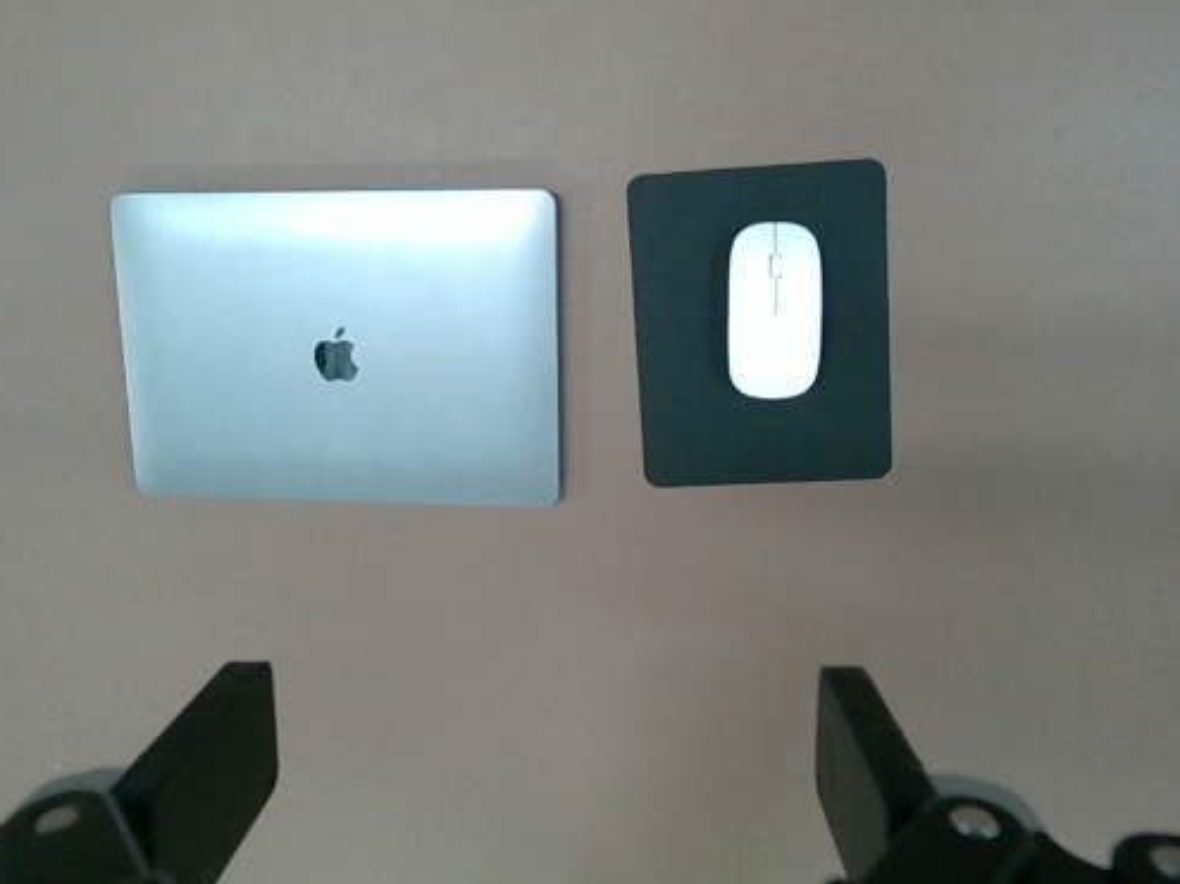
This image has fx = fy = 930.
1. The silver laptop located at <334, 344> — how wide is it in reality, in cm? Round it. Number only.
21
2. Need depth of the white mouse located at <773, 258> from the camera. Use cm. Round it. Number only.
58
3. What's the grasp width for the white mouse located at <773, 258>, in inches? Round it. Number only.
2
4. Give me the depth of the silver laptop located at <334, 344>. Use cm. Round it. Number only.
63
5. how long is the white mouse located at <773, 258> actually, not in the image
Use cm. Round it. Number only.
11
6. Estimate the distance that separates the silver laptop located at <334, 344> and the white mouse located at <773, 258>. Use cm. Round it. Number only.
30
